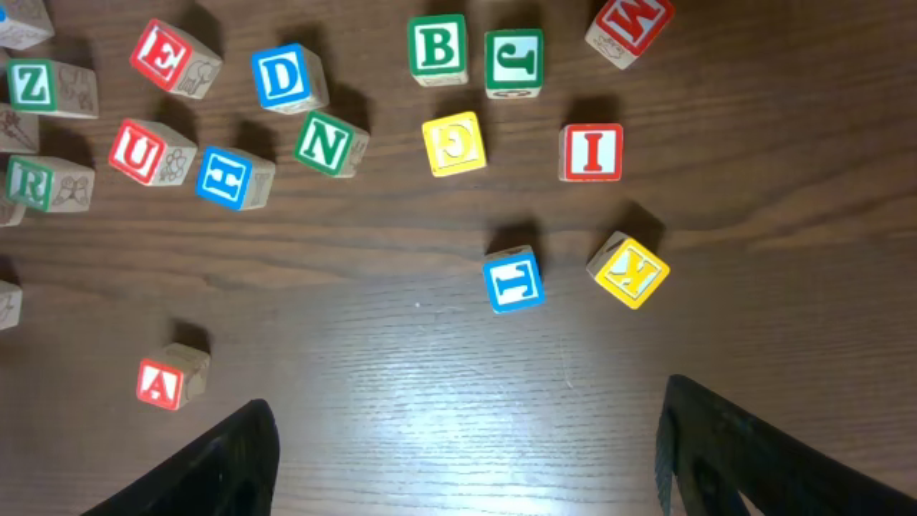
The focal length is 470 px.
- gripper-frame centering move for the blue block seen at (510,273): Right: 3.1 centimeters; down: 4.7 centimeters.
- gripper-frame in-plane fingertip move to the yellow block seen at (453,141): Left: 0.2 centimeters; up: 2.3 centimeters.
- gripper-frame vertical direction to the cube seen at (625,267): Down.
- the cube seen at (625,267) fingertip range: 18.9 centimeters.
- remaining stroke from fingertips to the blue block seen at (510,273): 16.4 centimeters.
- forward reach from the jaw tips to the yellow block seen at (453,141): 18.6 centimeters.
